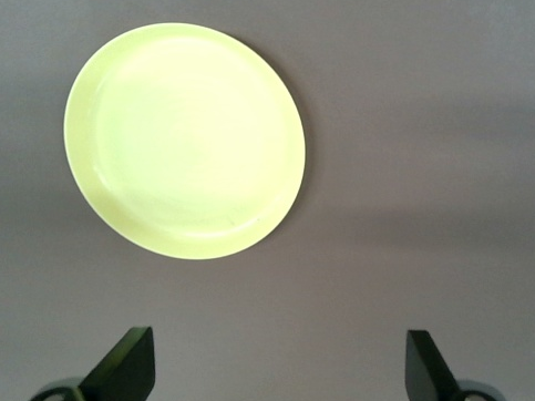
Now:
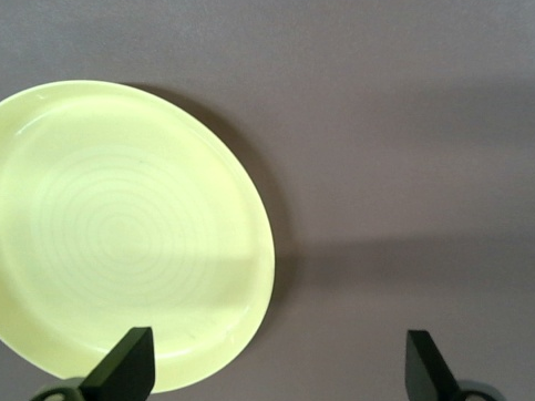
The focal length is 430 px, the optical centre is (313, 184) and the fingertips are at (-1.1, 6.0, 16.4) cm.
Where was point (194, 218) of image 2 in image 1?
[248, 136]
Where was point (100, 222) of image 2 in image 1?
[177, 129]
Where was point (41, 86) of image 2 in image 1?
[155, 25]
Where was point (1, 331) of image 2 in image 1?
[97, 207]
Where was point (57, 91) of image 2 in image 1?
[165, 30]
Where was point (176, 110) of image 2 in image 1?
[253, 54]
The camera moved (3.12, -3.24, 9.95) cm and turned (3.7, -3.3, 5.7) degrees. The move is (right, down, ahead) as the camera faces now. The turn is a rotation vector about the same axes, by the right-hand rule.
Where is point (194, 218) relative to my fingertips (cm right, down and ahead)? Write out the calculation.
Match in image 1: (248, 136)
Lens distortion: small
Corrected for the turn = (248, 136) rotated by (-3.7, 3.3, -5.7) degrees = (270, 170)
Disparity in x = 270 - 194 = 76 px
Pixels from centre = 270 - 313 = -43 px
Depth = (focal length · move right - pixels from centre · move ahead) / disparity = (430 · 3.12 - (-43) · 9.95) / 76 = (1341.6 - (-427.85)) / 76 = 1769.45 / 76 = 23.3 cm
Right of the camera = (x - centre x) · depth / focal length = (194 - 313) · 23.3 / 430 = -6.4 cm
Down from the camera = (y - centre y) · depth / focal length = (218 - 184) · 23.3 / 430 = 1.8 cm
From the fingertips = (right, down, depth) - fingertips = (-6.4, 1.8, 23.3) - (-1.1, 6.0, 16.4) = (-5.3, -4.2, 6.9) cm
Between the fingers? no
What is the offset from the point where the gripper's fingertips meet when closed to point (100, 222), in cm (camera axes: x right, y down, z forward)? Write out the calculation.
Match in image 1: (177, 129)
Lens distortion: small
Corrected for the turn = (177, 129) rotated by (-3.7, 3.3, -5.7) degrees = (201, 170)
Disparity in x = 201 - 100 = 101 px
Pixels from centre = 201 - 313 = -112 px
Depth = (focal length · move right - pixels from centre · move ahead) / disparity = (430 · 3.12 - (-112) · 9.95) / 101 = (1341.6 - (-1114.4)) / 101 = 2456 / 101 = 24.3 cm
Right of the camera = (x - centre x) · depth / focal length = (100 - 313) · 24.3 / 430 = -12.0 cm
Down from the camera = (y - centre y) · depth / focal length = (222 - 184) · 24.3 / 430 = 2.1 cm
From the fingertips = (right, down, depth) - fingertips = (-12.0, 2.1, 24.3) - (-1.1, 6.0, 16.4) = (-10.9, -3.9, 7.9) cm
Between the fingers? no
